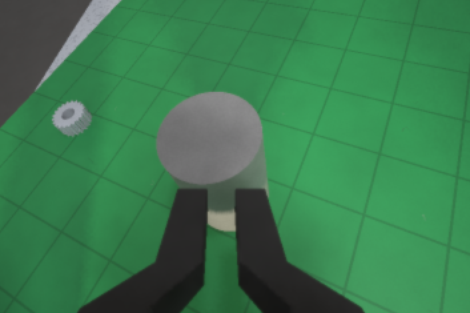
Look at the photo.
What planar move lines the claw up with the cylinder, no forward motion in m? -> That's 0.002m left and 0.004m up.
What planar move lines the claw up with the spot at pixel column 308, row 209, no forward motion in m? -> That's 0.044m right and 0.047m down.
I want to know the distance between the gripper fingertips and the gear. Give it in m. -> My estimate: 0.147m.
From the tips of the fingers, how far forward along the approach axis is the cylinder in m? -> It's 0.022m.
